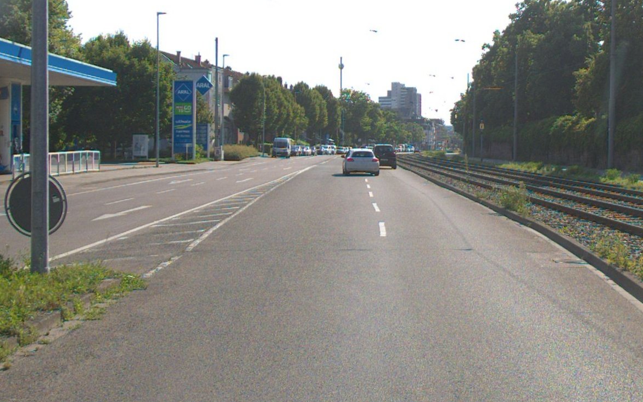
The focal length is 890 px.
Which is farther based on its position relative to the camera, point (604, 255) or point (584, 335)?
point (604, 255)

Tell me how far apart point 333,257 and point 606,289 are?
406cm

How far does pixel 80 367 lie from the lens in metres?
6.34

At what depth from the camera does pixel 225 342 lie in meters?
7.09

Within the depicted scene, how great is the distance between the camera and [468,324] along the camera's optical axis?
25.2 ft

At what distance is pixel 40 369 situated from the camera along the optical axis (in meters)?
6.30

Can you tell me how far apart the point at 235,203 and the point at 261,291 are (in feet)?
47.2

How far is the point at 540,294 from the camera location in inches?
364

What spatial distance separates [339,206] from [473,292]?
13.2 meters

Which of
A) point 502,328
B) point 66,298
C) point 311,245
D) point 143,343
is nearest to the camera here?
point 143,343

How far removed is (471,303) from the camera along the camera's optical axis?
29.0ft

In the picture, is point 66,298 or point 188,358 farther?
point 66,298

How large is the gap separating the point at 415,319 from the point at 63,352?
2991mm

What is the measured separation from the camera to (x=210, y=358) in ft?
21.9

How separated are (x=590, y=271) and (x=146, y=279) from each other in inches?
212

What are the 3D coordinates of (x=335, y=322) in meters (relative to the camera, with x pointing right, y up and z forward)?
(0.13, -1.02, 7.92)

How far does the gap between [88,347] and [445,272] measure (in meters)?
5.38

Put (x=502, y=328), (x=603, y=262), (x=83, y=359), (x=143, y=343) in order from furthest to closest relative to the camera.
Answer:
(x=603, y=262) > (x=502, y=328) > (x=143, y=343) > (x=83, y=359)

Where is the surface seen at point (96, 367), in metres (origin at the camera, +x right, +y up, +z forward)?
(-1.54, -1.08, 6.38)

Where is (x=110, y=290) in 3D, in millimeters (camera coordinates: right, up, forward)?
(-2097, -849, 9224)

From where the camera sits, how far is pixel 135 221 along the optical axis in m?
18.6

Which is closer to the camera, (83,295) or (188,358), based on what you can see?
(188,358)

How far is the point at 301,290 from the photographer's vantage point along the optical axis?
9.57m
